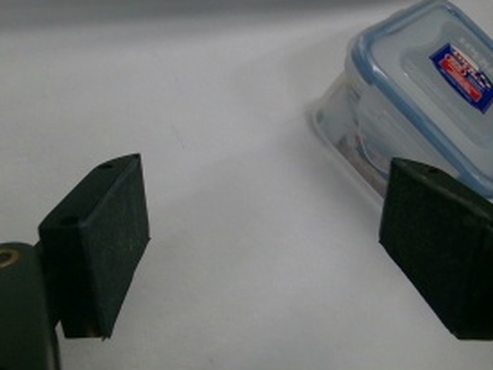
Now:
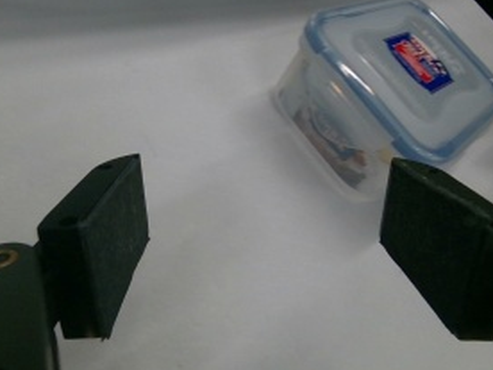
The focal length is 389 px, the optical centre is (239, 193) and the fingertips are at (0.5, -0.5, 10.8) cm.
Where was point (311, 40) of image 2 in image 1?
[361, 66]
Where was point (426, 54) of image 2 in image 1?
[469, 67]
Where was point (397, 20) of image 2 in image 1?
[436, 30]
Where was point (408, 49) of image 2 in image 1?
[452, 64]
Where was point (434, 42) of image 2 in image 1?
[472, 50]
